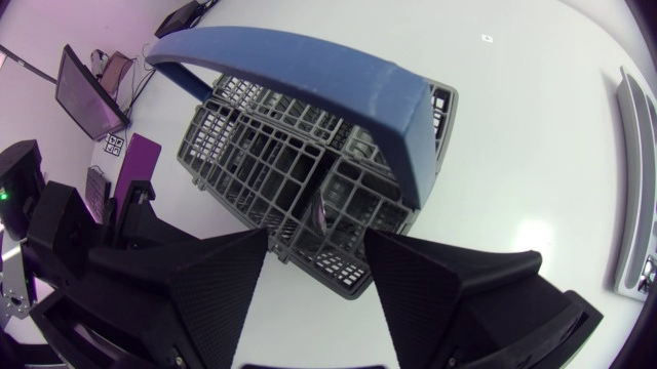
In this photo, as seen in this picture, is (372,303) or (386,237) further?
(372,303)

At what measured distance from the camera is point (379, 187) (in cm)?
13.2

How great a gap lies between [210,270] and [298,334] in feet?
0.800

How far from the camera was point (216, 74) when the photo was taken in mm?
433

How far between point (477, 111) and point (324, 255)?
0.242m

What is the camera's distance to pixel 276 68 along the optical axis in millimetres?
56

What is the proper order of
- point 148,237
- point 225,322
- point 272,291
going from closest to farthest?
point 225,322 < point 148,237 < point 272,291

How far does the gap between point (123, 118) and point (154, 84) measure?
0.498 feet

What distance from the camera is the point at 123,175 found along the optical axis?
0.506m

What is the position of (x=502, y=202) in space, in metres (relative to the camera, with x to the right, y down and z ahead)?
(0.196, 0.032, 0.192)

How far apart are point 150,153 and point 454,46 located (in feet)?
2.128

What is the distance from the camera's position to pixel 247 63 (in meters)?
0.059

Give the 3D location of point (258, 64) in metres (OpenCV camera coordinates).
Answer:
(-0.017, -0.030, 0.058)

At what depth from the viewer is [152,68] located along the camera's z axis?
651 millimetres

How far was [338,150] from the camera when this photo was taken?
14.7cm

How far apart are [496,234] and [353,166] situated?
18.5cm

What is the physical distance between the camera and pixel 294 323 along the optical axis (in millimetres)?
239

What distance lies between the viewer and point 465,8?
26.4 cm

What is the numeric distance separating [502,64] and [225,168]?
0.365 m

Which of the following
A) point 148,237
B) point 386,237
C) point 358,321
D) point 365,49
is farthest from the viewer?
point 365,49

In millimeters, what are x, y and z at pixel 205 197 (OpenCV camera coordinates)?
(-181, 40, 343)

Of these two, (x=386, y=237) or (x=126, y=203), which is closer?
(x=386, y=237)
